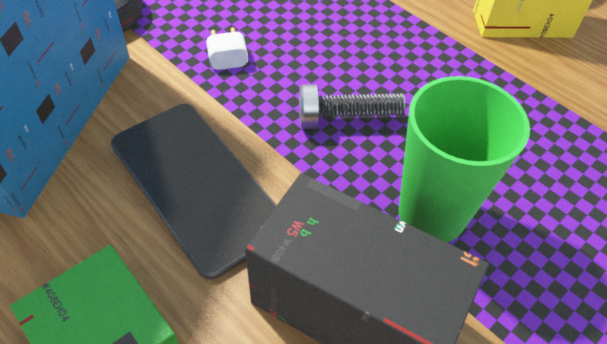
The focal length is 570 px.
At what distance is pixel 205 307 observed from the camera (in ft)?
1.310

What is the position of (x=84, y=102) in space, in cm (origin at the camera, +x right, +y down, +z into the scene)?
(-18.5, -5.9, 48.6)

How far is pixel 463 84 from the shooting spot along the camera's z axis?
38.4 cm

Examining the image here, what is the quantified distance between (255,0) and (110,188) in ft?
0.868

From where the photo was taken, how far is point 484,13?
569 mm

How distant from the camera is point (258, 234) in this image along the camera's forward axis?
344 mm

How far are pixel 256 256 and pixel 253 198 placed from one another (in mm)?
112

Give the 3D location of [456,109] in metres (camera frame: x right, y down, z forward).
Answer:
(0.106, -0.044, 0.400)

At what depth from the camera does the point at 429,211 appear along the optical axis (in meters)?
0.397

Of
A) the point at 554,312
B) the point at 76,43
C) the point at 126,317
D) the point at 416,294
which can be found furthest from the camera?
the point at 76,43

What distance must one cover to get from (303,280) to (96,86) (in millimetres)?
284

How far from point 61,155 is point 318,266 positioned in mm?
256

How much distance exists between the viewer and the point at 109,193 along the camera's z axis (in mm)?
454

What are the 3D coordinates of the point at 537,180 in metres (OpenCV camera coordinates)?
(0.192, 0.007, 0.473)

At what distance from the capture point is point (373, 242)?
343mm

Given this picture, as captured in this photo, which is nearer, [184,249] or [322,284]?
[322,284]

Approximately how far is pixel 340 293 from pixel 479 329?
0.427 ft

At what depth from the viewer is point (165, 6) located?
59.4 centimetres

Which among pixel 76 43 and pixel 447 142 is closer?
pixel 447 142

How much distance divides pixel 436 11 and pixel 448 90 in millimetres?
248

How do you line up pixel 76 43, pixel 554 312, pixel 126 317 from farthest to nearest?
pixel 76 43
pixel 554 312
pixel 126 317

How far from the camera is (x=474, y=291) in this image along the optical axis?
326mm
